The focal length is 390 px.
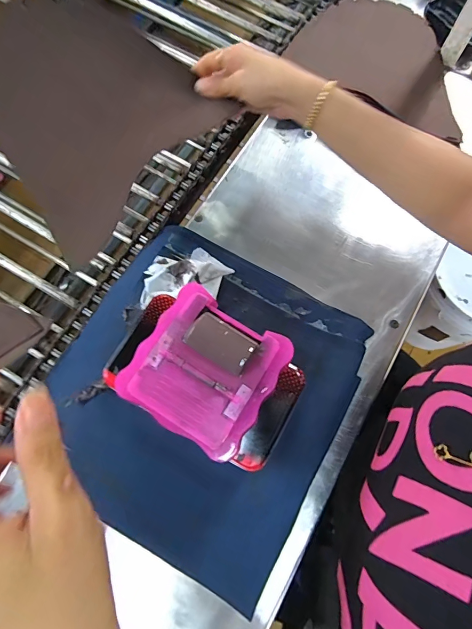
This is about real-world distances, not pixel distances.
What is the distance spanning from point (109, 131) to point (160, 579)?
1.484 feet

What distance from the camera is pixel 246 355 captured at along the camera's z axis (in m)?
0.31

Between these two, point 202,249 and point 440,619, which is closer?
point 440,619

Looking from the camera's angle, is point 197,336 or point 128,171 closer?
point 197,336

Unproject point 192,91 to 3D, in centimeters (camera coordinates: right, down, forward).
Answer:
(-4.8, -24.8, 41.3)

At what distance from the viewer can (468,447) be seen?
21.9 cm

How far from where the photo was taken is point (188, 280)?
1.354ft

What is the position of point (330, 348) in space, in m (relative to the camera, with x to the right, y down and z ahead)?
(0.105, 0.036, 0.423)

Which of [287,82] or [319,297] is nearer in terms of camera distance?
[287,82]

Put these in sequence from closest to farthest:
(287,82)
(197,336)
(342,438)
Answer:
(197,336) → (287,82) → (342,438)

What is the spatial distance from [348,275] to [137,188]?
29.8 cm

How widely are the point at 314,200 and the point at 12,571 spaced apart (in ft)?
1.50

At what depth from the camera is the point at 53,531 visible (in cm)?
17.2

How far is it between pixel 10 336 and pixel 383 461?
41.7 cm

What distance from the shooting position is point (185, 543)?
1.295ft

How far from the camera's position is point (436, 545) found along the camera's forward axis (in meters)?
0.21

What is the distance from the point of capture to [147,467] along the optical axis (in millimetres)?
409

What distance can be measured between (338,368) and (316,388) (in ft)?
0.11

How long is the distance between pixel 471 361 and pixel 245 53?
361mm

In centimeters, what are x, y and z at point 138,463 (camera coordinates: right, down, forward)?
(-9.8, 15.1, 40.9)

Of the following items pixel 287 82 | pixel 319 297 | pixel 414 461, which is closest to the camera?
pixel 414 461

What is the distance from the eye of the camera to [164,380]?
30.4 cm

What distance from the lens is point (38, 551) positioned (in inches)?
6.60
